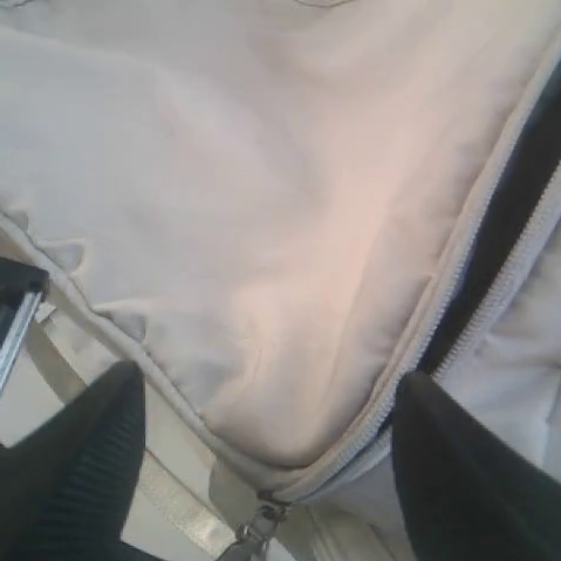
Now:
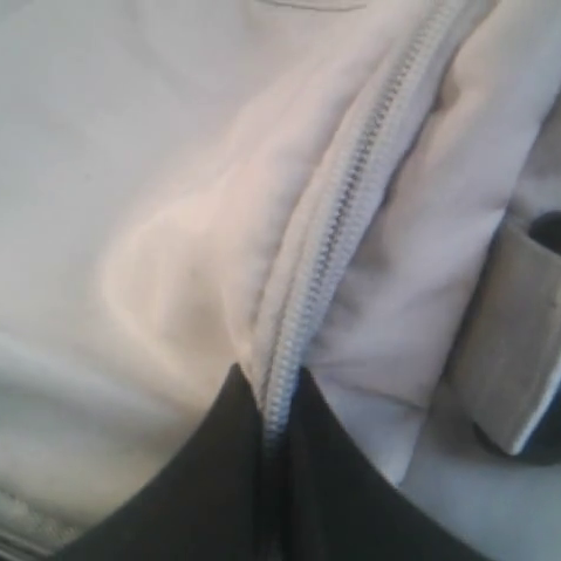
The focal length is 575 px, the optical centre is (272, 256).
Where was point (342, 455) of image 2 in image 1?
on the gripper
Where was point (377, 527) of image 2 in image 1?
on the gripper
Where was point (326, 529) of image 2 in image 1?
on the gripper
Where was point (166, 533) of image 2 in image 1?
on the gripper
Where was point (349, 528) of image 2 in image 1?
on the gripper
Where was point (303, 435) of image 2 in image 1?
on the gripper
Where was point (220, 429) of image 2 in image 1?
on the gripper
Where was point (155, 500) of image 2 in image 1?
on the gripper
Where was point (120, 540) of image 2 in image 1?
on the gripper
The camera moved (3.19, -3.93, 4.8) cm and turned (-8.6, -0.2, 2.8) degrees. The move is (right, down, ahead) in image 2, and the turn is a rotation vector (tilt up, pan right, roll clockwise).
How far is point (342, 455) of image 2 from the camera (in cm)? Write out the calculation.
Same point in image 1: it moves with the camera, so can't triangulate
Depth by eye: about 8.4 cm
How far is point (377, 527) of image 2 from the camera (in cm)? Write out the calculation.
Same point in image 1: it moves with the camera, so can't triangulate
Depth by eye: about 6.7 cm
